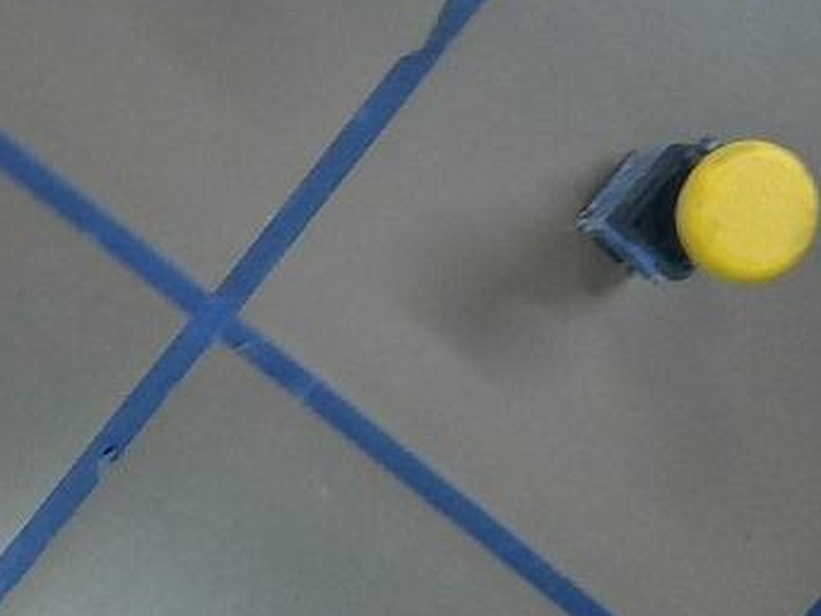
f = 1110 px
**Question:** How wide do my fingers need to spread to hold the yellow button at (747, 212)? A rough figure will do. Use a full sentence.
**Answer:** A grasp on the yellow button at (747, 212) requires a jaw opening of about 4 cm.

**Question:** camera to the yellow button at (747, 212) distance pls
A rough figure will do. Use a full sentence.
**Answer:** The z-distance from the camera to the yellow button at (747, 212) is 30 cm.

